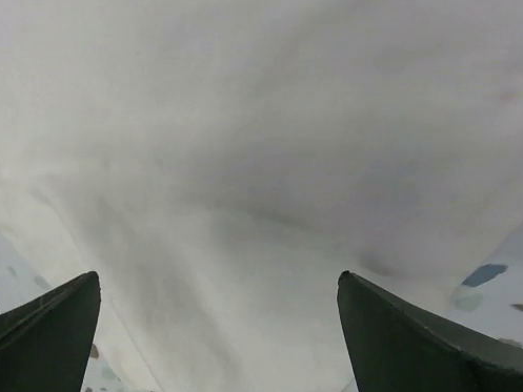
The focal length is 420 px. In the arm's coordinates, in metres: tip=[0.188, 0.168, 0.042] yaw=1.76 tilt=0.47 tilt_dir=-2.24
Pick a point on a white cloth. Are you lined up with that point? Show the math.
White cloth: at (224, 141)
Where the gripper would land: (247, 229)
Error right in the picture ≈ -0.010 m
Error up in the picture ≈ 0.040 m
Picture right, in the arm's axes = (cos(yaw), sin(yaw)) = (cos(1.76), sin(1.76)) = (-0.188, 0.982)
Picture up, in the arm's axes = (-sin(yaw), cos(yaw)) = (-0.982, -0.188)
Move = error right × picture right + error up × picture up = -0.010 × (-0.188, 0.982) + 0.040 × (-0.982, -0.188) = (-0.037, -0.017) m
Goal = tip + move = (0.188, 0.168) + (-0.037, -0.017) = (0.151, 0.151) m
Distance to move = √((-0.037)² + (-0.017)²) = 0.041 m
Lined up (within 0.02 m)? 0.041 ≥ 0.02, so no
